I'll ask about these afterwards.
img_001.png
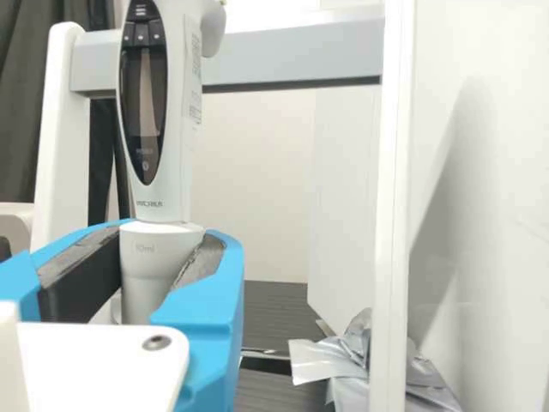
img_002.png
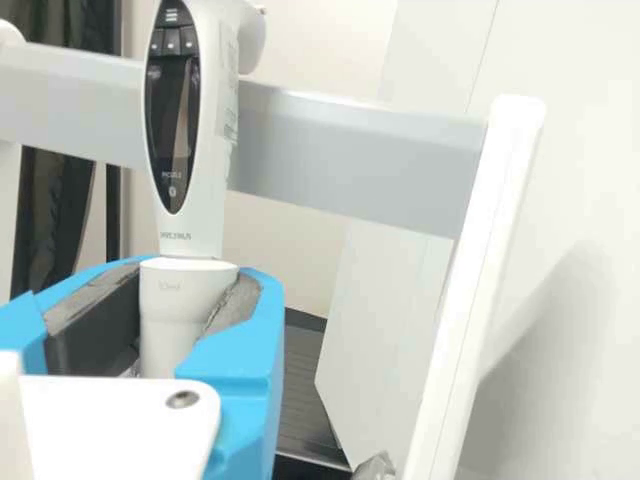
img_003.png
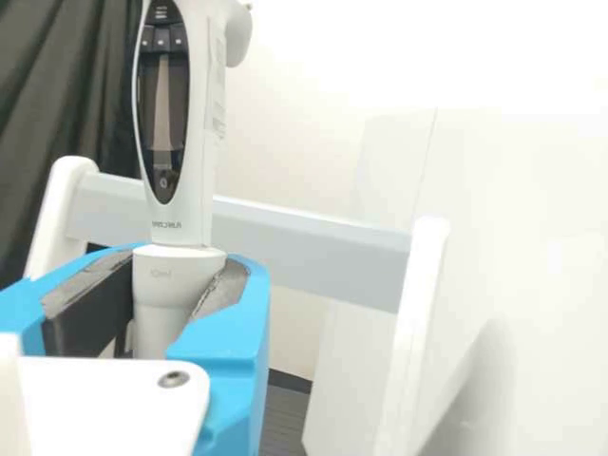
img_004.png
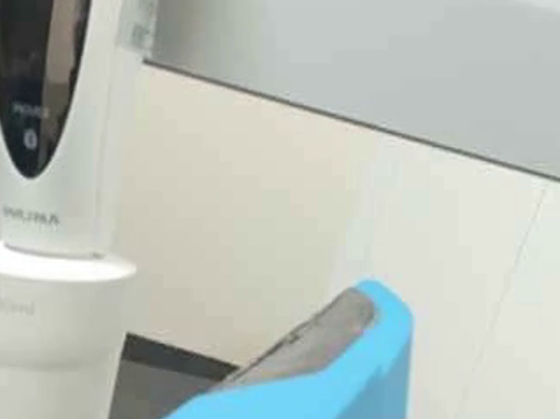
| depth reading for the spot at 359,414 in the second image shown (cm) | 42.3 |
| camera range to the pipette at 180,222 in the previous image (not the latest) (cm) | 12.2 |
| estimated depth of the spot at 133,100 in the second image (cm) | 21.3 |
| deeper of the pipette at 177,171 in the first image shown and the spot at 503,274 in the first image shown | spot at 503,274 in the first image shown |
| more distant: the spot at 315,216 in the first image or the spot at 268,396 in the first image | spot at 315,216 in the first image |
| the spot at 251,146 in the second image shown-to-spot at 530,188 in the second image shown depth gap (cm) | 4.7 |
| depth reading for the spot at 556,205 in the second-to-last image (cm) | 24.5 |
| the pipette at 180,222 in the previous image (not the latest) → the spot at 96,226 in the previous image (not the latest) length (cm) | 22.3 |
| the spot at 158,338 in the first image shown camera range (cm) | 7.0 |
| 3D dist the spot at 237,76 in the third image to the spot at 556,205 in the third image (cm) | 99.4 |
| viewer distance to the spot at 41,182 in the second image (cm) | 97.7 |
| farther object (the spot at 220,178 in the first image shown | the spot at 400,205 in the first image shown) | spot at 220,178 in the first image shown |
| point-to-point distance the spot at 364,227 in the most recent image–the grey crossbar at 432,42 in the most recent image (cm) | 29.1 |
